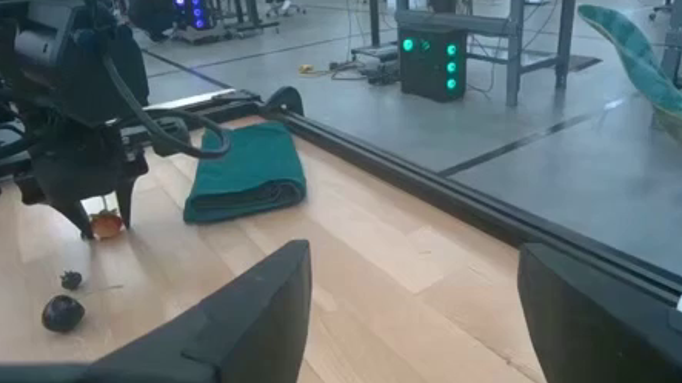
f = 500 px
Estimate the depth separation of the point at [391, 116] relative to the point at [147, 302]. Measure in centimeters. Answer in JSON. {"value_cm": 281.0}
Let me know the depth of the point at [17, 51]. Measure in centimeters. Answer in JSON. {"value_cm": 32.9}
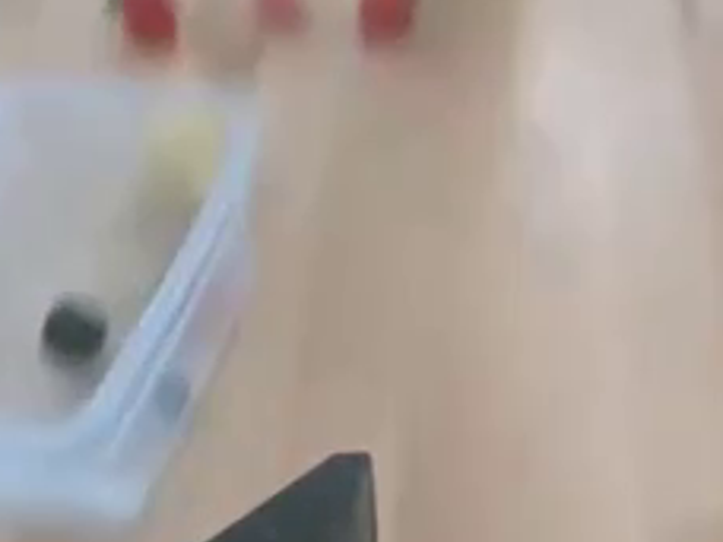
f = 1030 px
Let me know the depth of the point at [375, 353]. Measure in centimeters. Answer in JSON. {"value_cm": 43.8}
